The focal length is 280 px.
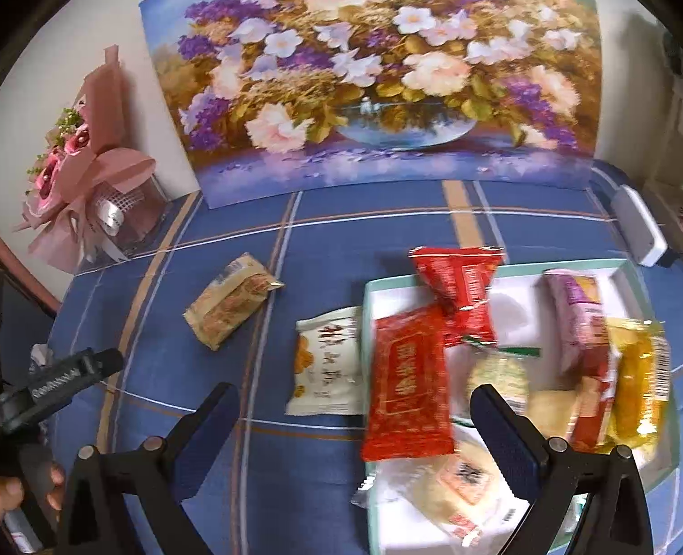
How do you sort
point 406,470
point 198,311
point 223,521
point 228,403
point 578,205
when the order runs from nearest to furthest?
point 228,403 → point 406,470 → point 223,521 → point 198,311 → point 578,205

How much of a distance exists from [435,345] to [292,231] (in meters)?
0.221

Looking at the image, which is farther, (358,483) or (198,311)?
(198,311)

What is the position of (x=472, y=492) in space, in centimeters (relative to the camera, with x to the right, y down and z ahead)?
(7.2, 11.7, 10.6)

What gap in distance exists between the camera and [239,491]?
0.550 feet

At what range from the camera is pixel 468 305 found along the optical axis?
0.174 metres

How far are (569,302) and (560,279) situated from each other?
0.024 meters

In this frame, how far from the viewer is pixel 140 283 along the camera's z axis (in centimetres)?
35.0

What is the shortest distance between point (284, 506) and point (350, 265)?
230 millimetres

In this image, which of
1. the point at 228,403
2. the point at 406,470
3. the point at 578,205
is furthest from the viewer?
the point at 578,205

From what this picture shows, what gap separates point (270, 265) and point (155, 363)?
0.598ft

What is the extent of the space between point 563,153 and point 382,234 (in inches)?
11.31

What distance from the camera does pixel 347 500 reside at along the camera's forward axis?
154mm

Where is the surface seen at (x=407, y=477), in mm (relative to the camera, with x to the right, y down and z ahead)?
(37, 114, 125)

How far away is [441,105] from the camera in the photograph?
265mm

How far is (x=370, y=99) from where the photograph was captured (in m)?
0.275

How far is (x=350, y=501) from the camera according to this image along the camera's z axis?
153 millimetres

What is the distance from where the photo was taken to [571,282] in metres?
0.177

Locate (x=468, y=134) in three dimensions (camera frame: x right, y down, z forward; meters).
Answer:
(0.153, -0.180, 0.282)

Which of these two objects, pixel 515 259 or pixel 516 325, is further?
pixel 515 259

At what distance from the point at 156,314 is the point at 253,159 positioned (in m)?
0.245

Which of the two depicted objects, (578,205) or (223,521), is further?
(578,205)

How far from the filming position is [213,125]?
0.309 m
